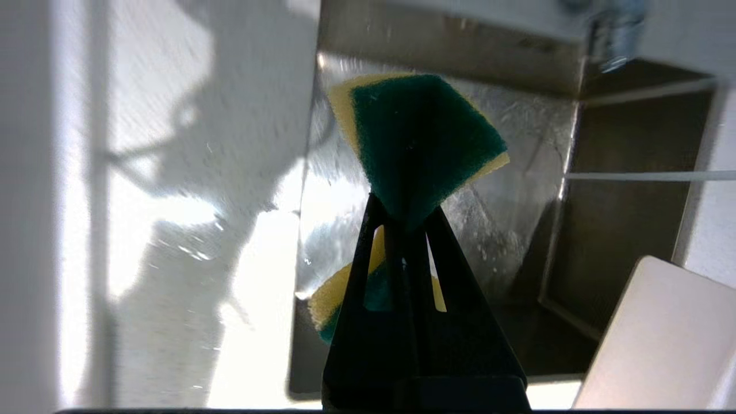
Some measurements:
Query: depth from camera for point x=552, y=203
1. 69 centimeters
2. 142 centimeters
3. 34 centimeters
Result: 1. 69 centimeters
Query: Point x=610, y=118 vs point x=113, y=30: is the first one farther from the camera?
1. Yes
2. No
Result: 1. Yes
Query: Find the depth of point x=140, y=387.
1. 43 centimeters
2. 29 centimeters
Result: 2. 29 centimeters
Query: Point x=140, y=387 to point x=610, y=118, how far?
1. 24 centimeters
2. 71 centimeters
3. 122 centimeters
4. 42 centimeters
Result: 2. 71 centimeters
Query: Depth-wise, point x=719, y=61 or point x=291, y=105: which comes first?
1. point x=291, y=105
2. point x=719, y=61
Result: 1. point x=291, y=105
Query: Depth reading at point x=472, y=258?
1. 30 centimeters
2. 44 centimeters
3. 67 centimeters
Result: 3. 67 centimeters
